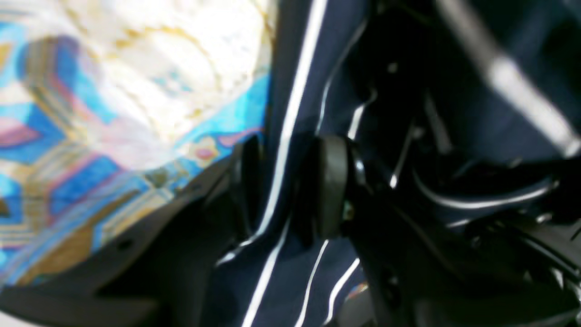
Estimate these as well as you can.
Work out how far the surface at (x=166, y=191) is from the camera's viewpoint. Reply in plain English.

Around 9.4 centimeters.

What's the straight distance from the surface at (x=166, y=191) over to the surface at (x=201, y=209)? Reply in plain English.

The distance is about 2.7 centimeters.

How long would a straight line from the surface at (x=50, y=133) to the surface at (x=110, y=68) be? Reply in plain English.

About 2.5 centimeters, straight-line.

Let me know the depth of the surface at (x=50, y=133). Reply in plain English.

That's 6.8 centimeters.

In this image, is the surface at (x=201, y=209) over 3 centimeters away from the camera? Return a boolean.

true

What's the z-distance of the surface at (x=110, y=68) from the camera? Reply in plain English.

Depth: 7.1 centimeters.

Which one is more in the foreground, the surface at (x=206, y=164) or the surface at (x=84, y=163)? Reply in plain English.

The surface at (x=84, y=163) is in front.

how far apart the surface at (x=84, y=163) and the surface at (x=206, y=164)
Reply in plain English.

Just about 3.8 centimeters.

